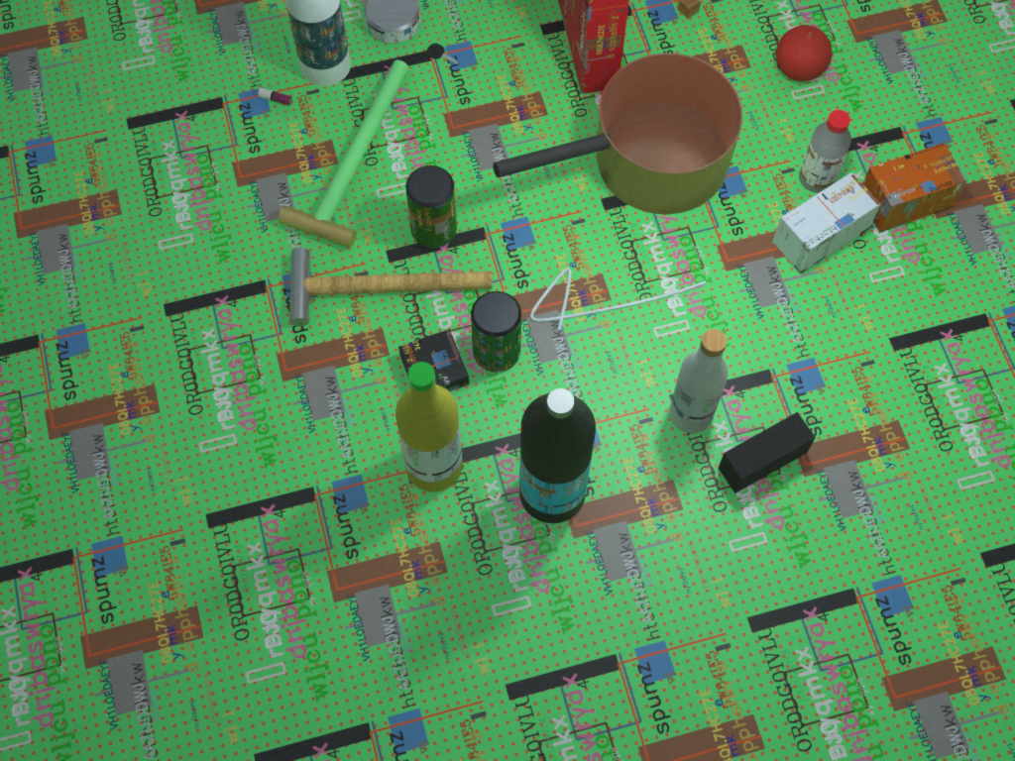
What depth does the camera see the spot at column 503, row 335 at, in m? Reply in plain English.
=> 1.83 m or so.
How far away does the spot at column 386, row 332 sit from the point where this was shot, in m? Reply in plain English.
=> About 1.96 m.
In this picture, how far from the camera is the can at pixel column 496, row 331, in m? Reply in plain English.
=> The can at pixel column 496, row 331 sits about 1.83 m away.
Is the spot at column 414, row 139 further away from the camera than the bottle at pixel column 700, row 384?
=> yes
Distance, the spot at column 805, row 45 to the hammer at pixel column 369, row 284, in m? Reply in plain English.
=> ~0.73 m
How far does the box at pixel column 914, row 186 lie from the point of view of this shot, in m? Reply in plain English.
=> It's 1.97 m away.
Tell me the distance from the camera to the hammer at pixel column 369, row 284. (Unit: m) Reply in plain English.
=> Looks like 1.96 m.
